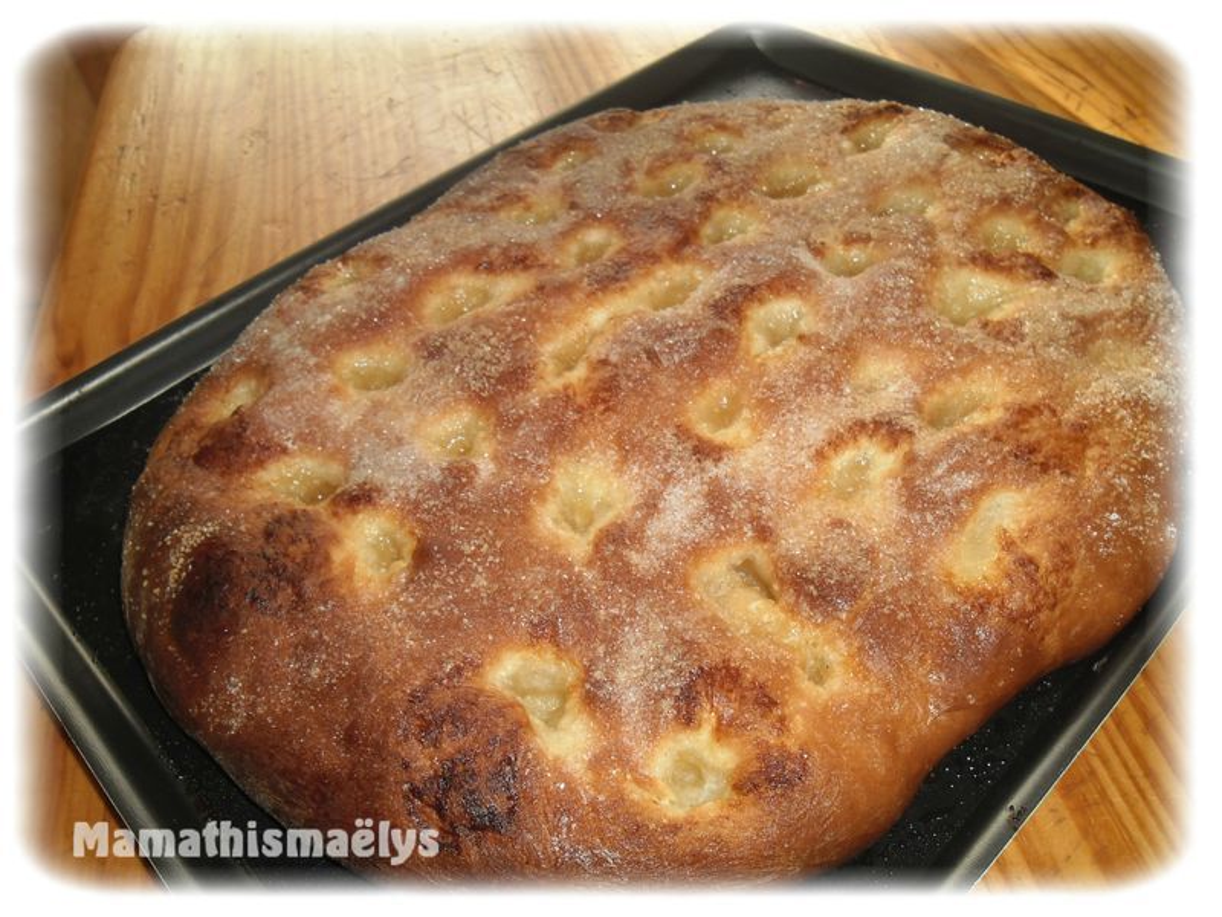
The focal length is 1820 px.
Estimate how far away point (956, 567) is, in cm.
57.5
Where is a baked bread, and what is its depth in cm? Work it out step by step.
Location: (666, 491)
Edge pixels: (139, 651), (1170, 330)
Apparent size = sqrt((1170 - 139)^2 + (651 - 330)^2) = 1080 px
Real size: about 35.1 cm
Depth = focal length * real size / apparent size = 1820 * 35.1 / 1080 = 59.1 cm
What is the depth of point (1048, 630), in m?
0.58
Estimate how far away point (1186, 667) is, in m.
0.64
